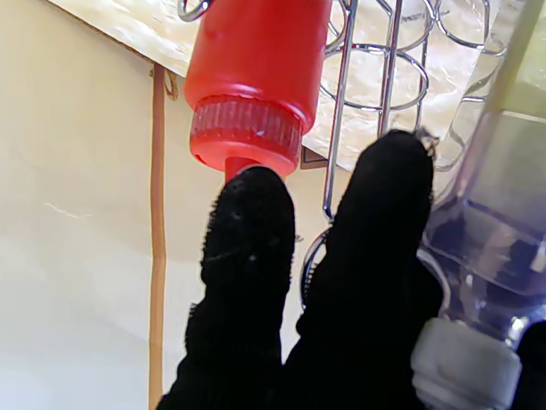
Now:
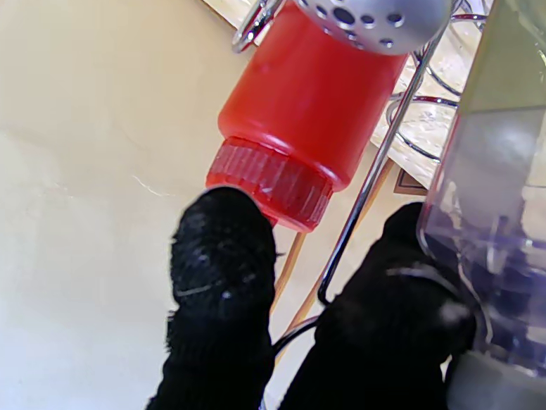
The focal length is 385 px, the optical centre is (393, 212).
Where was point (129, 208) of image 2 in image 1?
[51, 237]
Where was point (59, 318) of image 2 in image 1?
[9, 363]
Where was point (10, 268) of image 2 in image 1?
out of view
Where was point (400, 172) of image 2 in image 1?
[303, 150]
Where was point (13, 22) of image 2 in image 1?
out of view
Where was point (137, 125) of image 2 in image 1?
[36, 152]
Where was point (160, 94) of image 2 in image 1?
[52, 116]
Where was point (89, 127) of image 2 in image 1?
out of view
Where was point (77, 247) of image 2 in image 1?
[8, 287]
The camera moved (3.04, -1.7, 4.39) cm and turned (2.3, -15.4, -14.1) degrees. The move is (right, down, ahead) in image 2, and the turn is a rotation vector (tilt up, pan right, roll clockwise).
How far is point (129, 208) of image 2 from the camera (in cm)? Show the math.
Same point in image 1: (51, 237)
Lens distortion: small
With the camera's turn undone = (51, 237) rotated by (-2.3, 15.4, 14.1) degrees = (204, 188)
Parallax in x = 204 - 129 = 75 px
Pixels from centre = 204 - 393 = -189 px
Depth = (focal length * move right - pixels from centre * move ahead) / parallax = (385 * 3.04 - (-189) * 4.39) / 75 = (1170.4 - (-829.71)) / 75 = 2000.11 / 75 = 26.7 cm
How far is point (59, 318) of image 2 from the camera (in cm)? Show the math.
Same point in image 1: (9, 363)
Lens distortion: too large to triangulate
Depth ~ 24.9 cm
